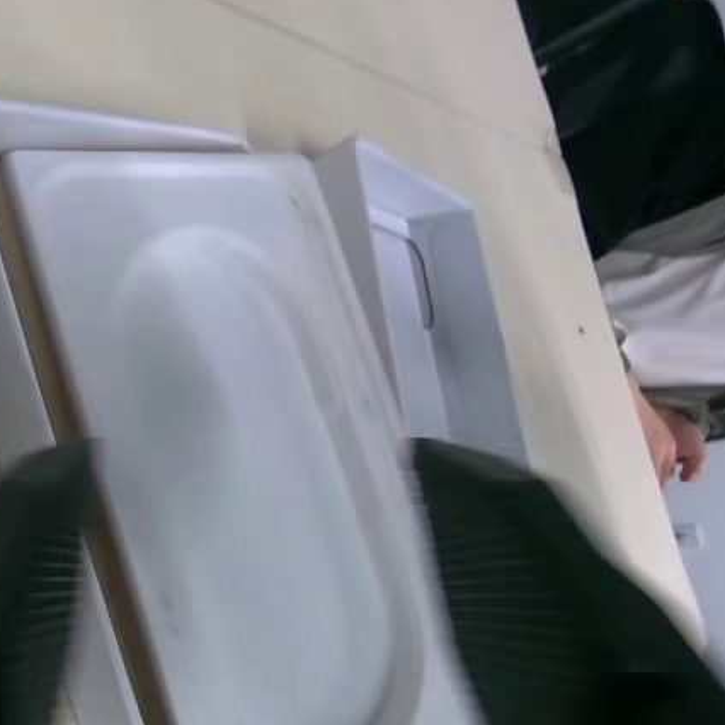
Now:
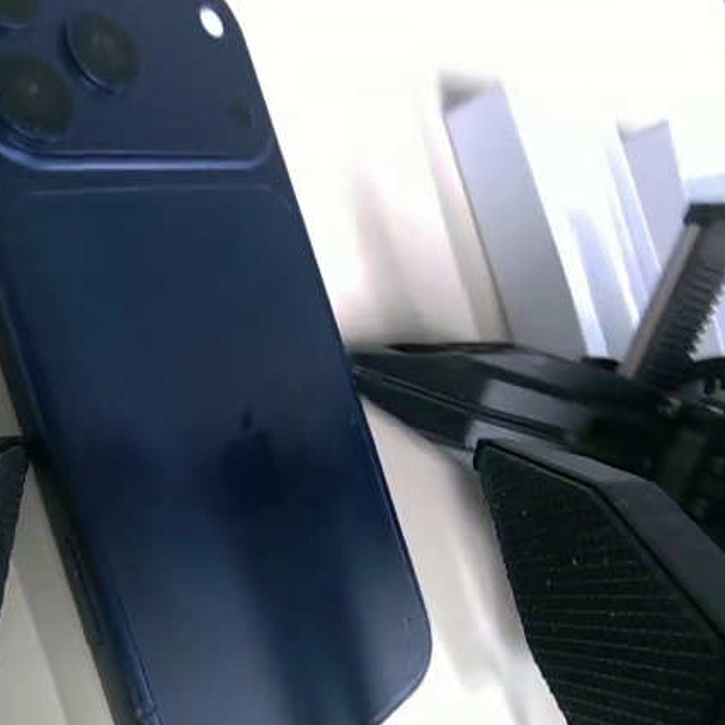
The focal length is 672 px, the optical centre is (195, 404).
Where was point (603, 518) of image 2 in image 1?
on the gripper
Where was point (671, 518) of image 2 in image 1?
on the gripper
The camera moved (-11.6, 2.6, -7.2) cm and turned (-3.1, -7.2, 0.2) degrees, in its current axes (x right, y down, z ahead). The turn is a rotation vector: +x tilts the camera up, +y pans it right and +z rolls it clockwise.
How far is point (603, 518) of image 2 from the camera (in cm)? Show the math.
Match in image 1: it moves with the camera, so can't triangulate
Depth ≈ 7.2 cm
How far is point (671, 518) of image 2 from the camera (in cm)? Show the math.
Match in image 1: it moves with the camera, so can't triangulate
Depth ≈ 6.9 cm
